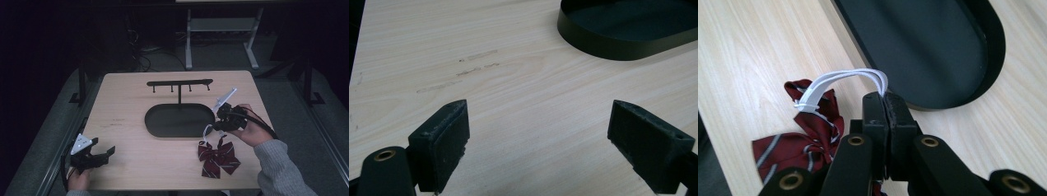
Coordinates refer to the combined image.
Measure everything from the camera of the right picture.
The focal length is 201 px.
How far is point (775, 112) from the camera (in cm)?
23.1
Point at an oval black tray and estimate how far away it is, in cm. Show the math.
Pixel: (989, 69)
Edge pixels: (860, 46), (1004, 46)
Size in the image = 1004 − 860 = 144 px
Real size ≈ 16.4 cm
Depth = focal length × real size / size in the image = 201 × 16.4 / 144 = 22.9 cm
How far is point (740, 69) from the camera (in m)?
0.24
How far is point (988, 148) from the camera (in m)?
0.23
